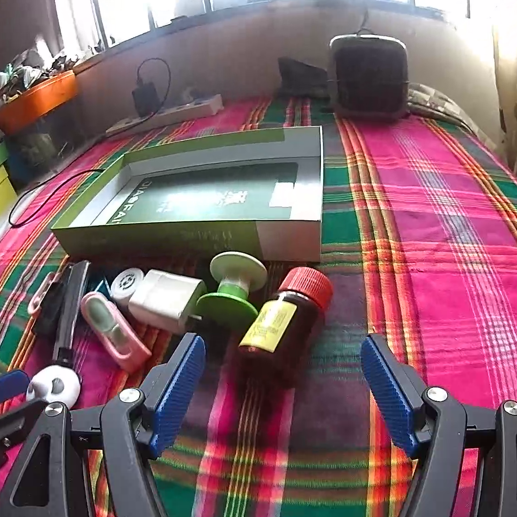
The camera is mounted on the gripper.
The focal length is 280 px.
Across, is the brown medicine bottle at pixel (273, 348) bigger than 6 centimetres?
no
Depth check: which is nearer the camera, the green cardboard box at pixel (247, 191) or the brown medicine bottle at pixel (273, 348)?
the brown medicine bottle
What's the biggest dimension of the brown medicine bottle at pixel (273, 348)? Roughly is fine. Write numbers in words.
six centimetres
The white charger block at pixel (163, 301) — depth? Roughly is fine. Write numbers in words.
fifteen centimetres
